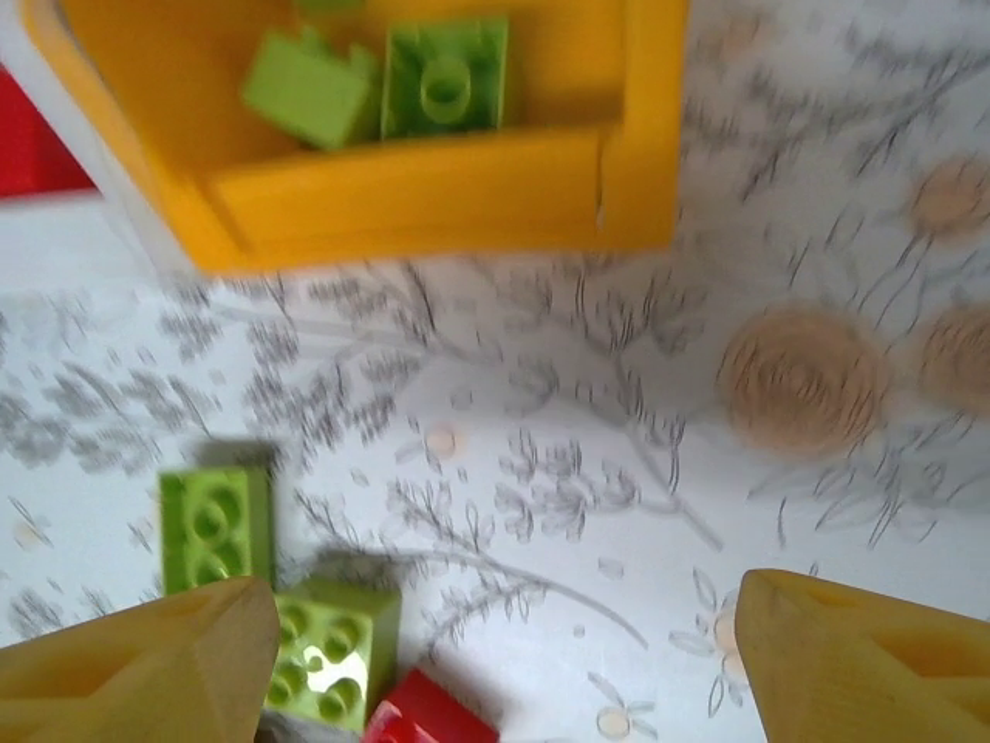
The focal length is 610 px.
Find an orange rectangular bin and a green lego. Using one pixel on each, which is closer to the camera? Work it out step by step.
Orange rectangular bin: pixel (579, 177), depth ~ 12.5 cm
Green lego: pixel (214, 510), depth ~ 18.2 cm
Compare the depths: 12.5 < 18.2
Closer to the camera: orange rectangular bin
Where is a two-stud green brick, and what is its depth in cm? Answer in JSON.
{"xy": [337, 643], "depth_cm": 16.0}
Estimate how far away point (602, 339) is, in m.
0.164
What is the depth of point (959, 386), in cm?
14.3
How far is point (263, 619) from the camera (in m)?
0.090
